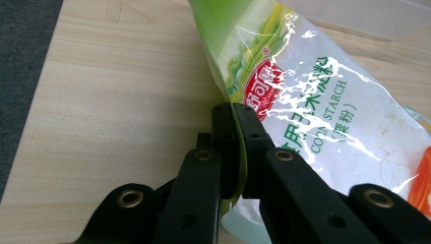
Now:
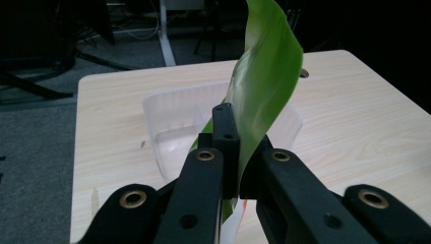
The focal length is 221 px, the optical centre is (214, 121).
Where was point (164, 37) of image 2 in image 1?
out of view
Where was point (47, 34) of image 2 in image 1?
out of view
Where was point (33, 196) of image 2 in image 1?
[22, 40]
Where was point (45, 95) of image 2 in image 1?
out of view
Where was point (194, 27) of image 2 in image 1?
out of view
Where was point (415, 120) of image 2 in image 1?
out of view
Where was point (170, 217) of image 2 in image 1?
on the gripper
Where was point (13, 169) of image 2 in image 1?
[2, 0]
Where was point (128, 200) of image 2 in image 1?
on the gripper
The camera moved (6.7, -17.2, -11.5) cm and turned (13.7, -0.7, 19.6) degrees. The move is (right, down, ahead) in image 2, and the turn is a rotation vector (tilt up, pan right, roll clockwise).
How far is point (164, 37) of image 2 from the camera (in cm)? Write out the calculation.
Same point in image 1: out of view, so can't triangulate
Depth by eye ≈ 165.3 cm
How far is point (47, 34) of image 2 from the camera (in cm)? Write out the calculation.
Same point in image 1: out of view, so can't triangulate
Depth by eye ≈ 119.8 cm
